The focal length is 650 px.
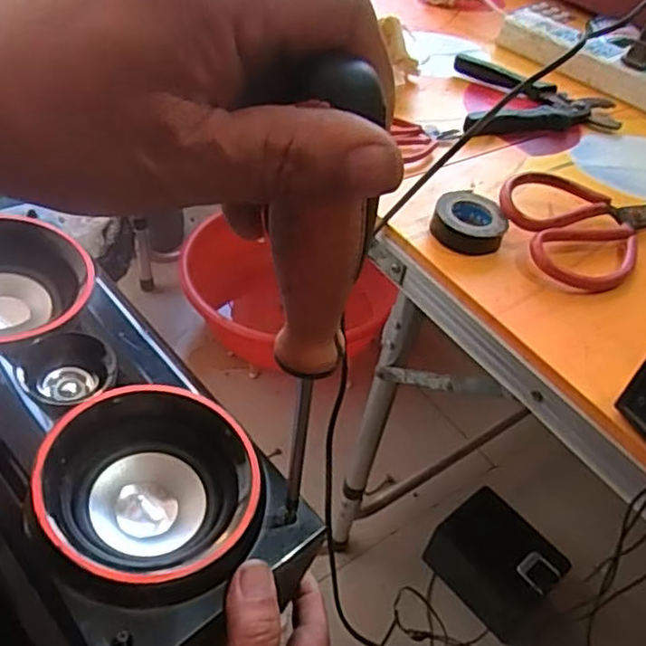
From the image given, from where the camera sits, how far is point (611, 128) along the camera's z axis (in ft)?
2.024

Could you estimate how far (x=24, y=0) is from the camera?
0.157m

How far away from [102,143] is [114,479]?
208 mm

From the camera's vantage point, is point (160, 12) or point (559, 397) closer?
point (160, 12)

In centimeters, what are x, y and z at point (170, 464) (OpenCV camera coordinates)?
(-7.8, 7.3, 33.5)

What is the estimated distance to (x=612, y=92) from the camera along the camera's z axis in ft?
2.190

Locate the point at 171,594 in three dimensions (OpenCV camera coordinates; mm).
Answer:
(-64, 115, 276)

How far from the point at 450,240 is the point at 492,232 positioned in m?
0.030

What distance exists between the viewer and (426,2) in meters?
0.815

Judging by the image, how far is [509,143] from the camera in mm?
584

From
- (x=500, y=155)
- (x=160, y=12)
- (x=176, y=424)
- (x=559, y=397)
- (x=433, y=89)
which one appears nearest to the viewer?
(x=160, y=12)

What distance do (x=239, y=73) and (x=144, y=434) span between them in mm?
215

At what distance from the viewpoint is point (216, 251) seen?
46.07 inches

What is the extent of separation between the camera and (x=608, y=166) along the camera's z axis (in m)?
0.572

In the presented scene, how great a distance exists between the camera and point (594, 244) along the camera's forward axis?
0.485m

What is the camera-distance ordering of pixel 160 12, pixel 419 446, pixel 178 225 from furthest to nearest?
pixel 178 225 → pixel 419 446 → pixel 160 12

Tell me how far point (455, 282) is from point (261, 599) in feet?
0.816

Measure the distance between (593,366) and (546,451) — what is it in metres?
0.603

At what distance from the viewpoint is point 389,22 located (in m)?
0.604

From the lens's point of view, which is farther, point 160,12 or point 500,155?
point 500,155

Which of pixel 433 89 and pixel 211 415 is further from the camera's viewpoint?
pixel 433 89

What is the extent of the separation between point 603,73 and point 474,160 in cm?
23.1

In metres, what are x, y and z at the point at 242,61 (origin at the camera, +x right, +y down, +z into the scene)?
(-0.021, -0.067, 0.168)
